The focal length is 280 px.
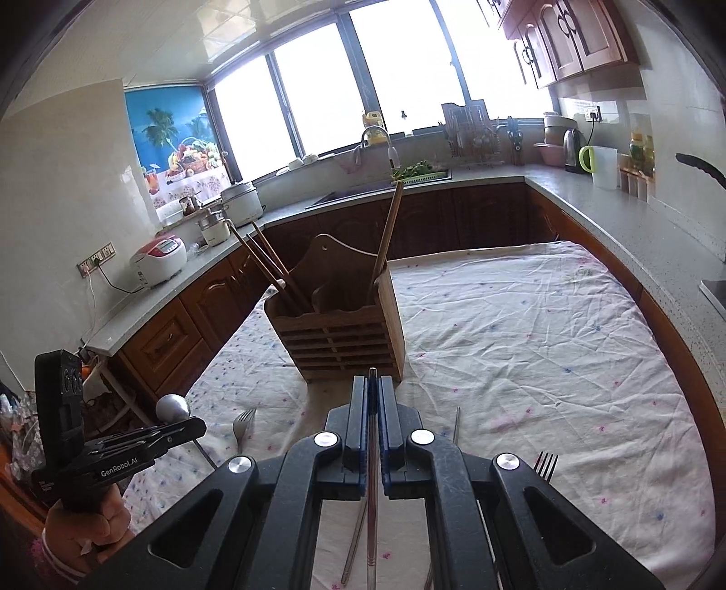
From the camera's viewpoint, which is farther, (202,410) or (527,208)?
(527,208)

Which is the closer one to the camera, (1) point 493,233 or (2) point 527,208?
(2) point 527,208

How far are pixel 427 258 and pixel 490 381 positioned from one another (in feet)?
1.136

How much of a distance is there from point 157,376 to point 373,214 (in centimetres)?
122.6

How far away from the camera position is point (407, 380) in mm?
347

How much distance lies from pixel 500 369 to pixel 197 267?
4.311 feet

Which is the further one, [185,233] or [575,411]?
[185,233]

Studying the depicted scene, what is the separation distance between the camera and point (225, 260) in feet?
4.086

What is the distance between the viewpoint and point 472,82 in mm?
1299

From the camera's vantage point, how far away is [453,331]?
396 millimetres

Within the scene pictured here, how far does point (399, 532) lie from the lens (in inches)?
7.50

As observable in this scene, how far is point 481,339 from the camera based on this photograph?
14.40 inches

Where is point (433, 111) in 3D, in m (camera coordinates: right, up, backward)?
(0.431, 1.342, -1.496)

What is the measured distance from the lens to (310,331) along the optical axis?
0.330m

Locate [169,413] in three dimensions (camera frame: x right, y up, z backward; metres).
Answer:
(-0.174, -0.089, -0.187)

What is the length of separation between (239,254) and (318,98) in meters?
1.365

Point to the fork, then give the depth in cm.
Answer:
(545, 468), 19.4 cm

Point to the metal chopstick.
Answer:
[372, 477]

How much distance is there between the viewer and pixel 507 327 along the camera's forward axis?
1.213ft
